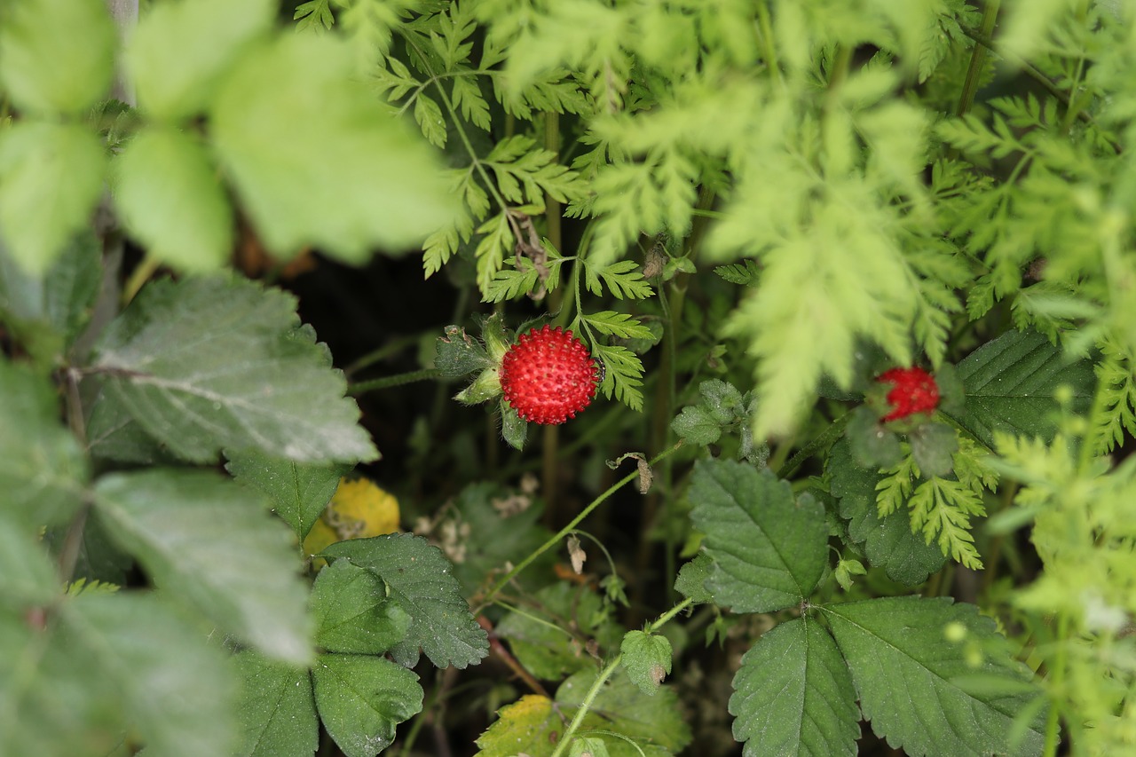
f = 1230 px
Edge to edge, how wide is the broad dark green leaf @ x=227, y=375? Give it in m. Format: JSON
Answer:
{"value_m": 0.020}
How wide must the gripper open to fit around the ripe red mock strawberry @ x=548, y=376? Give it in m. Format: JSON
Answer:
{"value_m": 0.012}
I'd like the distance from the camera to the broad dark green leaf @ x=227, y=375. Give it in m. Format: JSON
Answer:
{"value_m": 0.132}
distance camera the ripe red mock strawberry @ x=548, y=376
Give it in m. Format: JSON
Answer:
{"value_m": 0.152}
